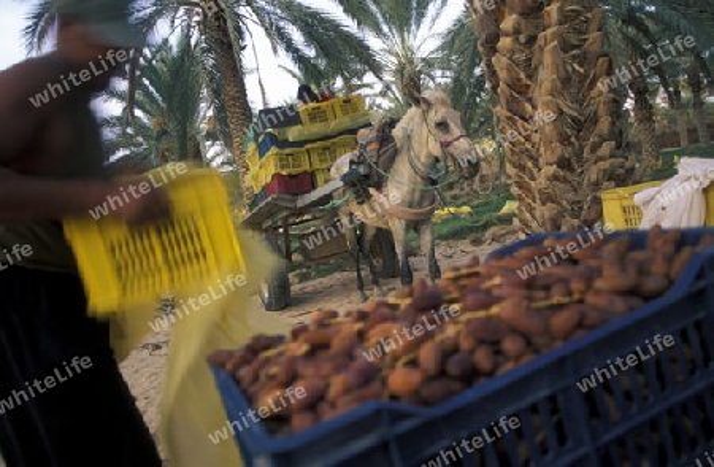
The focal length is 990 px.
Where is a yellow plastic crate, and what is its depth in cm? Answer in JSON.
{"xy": [159, 245], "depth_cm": 255.2}
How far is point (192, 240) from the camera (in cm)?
256.4
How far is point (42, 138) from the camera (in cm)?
259.5
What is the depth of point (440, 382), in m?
2.32
